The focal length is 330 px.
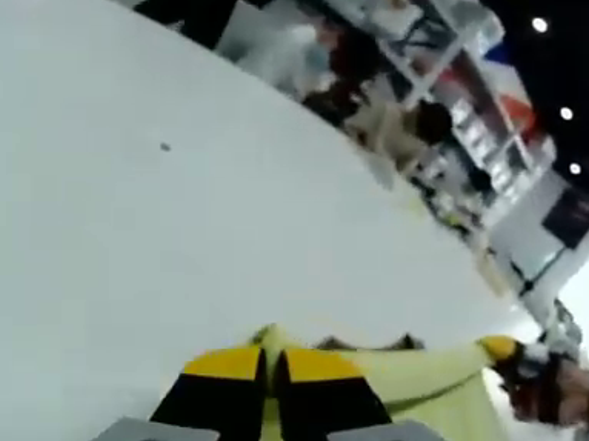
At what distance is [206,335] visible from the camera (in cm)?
12.2

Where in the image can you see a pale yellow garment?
[412, 386]

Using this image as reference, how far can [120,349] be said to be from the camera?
9.3cm

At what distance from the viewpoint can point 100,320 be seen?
0.305 feet

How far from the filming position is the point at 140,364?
9.5 cm

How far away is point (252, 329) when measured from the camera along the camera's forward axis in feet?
0.46
